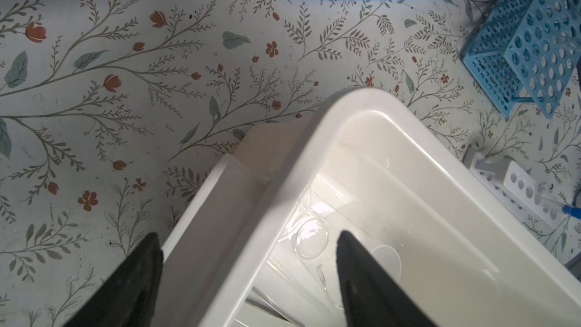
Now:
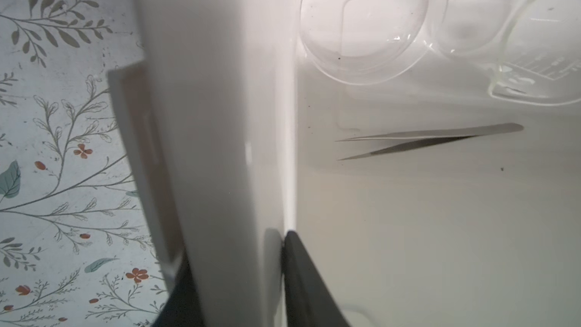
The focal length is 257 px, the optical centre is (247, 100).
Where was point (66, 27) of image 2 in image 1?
[53, 245]
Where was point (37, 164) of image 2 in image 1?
out of view
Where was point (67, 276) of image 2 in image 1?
out of view
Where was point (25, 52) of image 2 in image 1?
[19, 273]
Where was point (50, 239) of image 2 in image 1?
out of view
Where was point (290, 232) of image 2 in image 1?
moved
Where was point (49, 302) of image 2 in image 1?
out of view
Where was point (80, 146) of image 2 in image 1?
out of view
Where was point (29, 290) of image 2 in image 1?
out of view
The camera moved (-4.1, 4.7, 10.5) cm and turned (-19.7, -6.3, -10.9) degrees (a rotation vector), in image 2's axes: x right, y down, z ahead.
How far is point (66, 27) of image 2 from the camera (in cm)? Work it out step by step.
In image 1: (53, 245)
Lens distortion: small, but non-square pixels can throw off triangulation
Estimated depth ~ 16.9 cm
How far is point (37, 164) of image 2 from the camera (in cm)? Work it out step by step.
In image 1: out of view, so can't triangulate
Estimated depth ~ 19.7 cm
